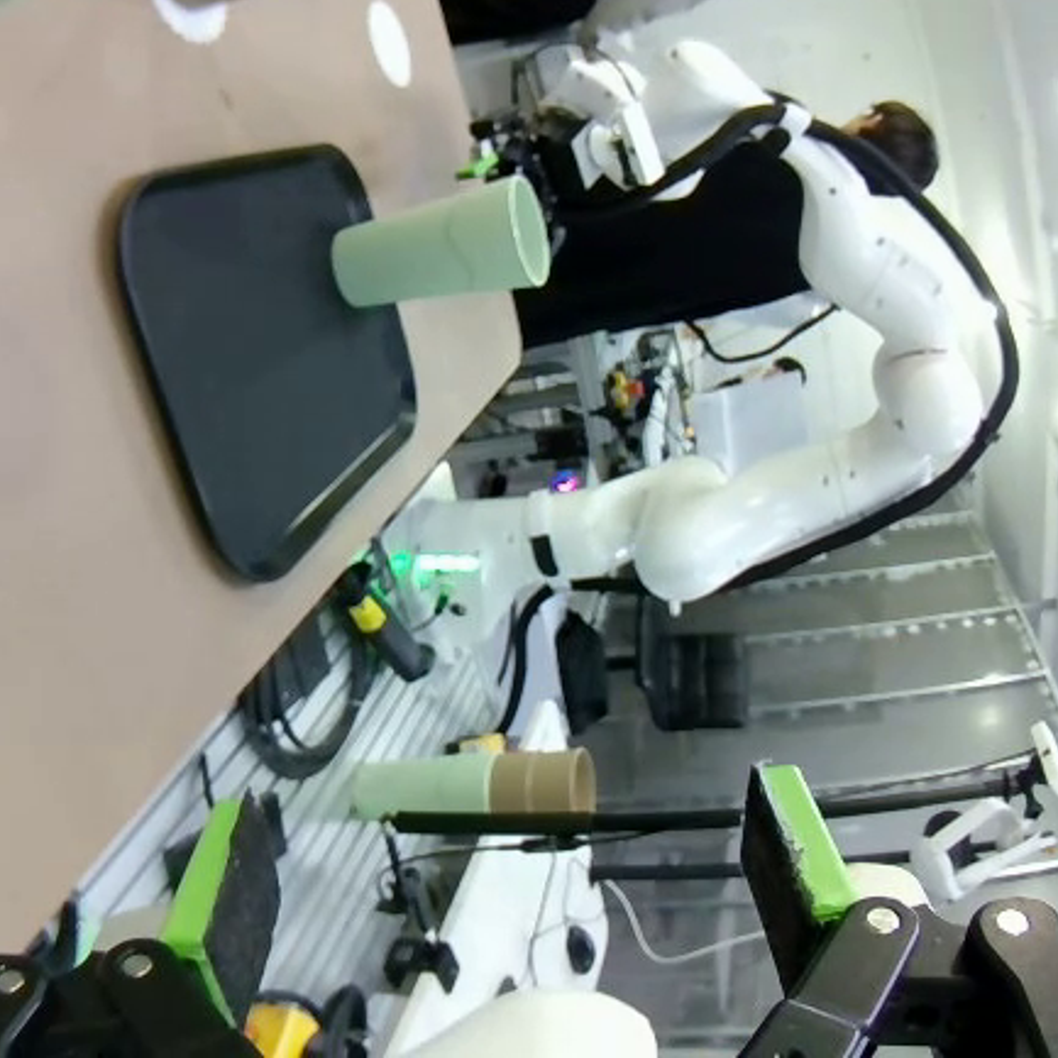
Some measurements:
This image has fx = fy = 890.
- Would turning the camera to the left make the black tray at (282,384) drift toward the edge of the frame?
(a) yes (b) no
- b
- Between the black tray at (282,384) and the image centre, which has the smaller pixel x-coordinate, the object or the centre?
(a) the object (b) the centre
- a
